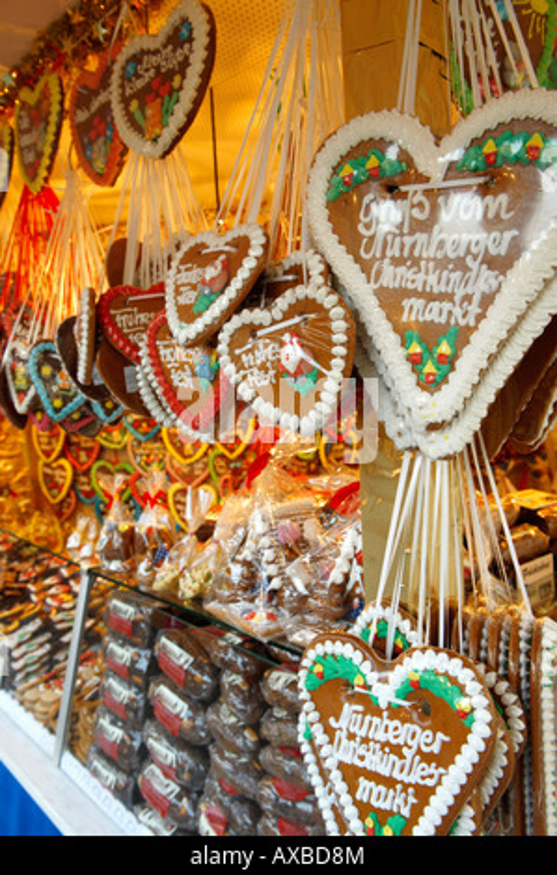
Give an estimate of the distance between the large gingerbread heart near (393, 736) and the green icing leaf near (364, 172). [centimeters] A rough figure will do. 56 cm
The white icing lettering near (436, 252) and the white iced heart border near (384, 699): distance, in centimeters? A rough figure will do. 44 cm
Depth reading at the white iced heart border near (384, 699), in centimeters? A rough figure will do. 92 cm
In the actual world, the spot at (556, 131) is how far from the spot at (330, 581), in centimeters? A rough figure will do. 66 cm
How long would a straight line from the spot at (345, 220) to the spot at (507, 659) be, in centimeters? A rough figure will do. 47 cm
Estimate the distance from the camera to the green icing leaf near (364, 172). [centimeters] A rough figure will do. 92 cm
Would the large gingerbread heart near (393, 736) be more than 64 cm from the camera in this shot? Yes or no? Yes
